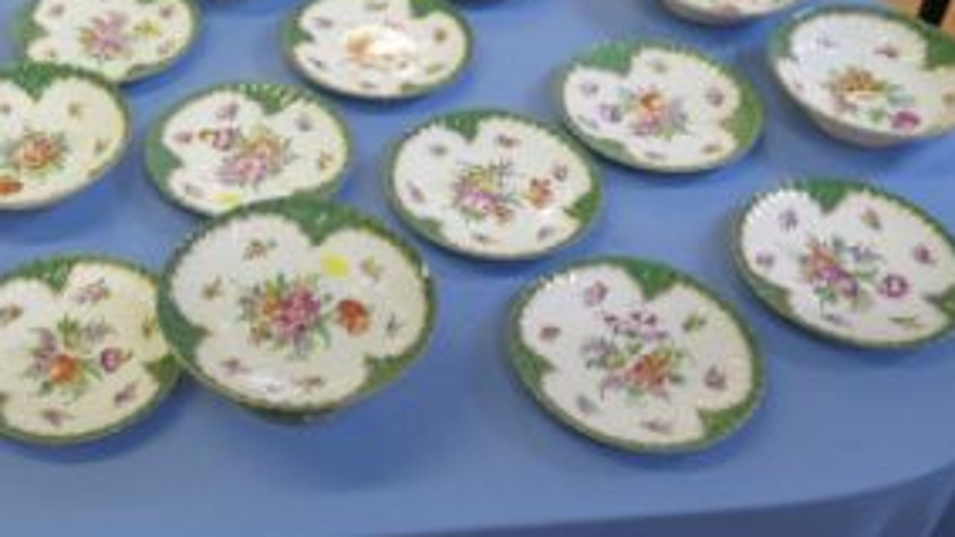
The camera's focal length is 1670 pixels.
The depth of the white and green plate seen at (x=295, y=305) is 1.6 m.
